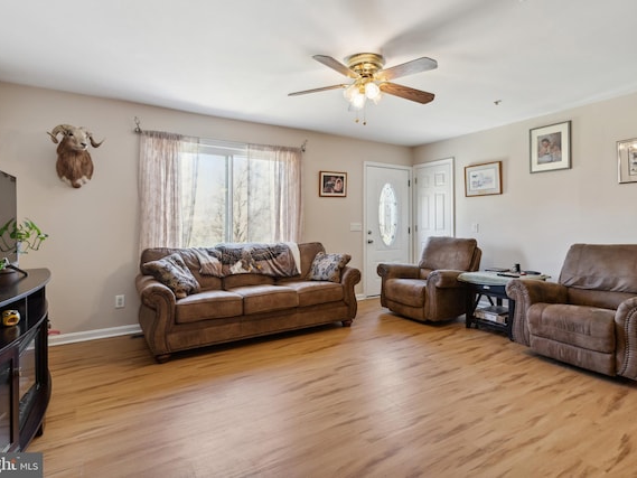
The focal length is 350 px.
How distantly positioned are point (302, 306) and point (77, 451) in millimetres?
2184

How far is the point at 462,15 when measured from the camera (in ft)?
7.21

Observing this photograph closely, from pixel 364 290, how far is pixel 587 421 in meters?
3.53

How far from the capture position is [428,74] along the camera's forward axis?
10.1 ft

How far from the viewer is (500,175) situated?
4607 mm

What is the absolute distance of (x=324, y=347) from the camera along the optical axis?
10.9 feet

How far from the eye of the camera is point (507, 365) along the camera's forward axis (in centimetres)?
286

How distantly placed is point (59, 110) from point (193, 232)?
1705 mm

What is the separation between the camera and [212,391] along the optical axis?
247 centimetres

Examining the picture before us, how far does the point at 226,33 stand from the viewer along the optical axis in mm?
2431

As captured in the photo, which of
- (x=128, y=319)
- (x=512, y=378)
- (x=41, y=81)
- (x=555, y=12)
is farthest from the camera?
(x=128, y=319)

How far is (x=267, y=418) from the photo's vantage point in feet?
6.90

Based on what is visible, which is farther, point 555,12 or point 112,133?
point 112,133

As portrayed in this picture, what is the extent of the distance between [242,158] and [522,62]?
308cm

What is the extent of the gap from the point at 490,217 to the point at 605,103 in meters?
1.71

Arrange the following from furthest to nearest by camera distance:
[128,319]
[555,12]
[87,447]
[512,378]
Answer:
[128,319] → [512,378] → [555,12] → [87,447]

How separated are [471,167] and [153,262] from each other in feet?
13.9

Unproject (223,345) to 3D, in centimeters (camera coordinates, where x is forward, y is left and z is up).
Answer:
(344, 92, -103)

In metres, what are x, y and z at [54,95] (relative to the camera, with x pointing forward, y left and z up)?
(3.44, 2.54, 1.38)

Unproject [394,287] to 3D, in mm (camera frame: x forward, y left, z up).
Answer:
(4370, -944, -596)

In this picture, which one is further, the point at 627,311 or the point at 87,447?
the point at 627,311

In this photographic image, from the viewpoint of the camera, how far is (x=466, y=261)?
4.29 m

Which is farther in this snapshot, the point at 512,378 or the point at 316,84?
the point at 316,84
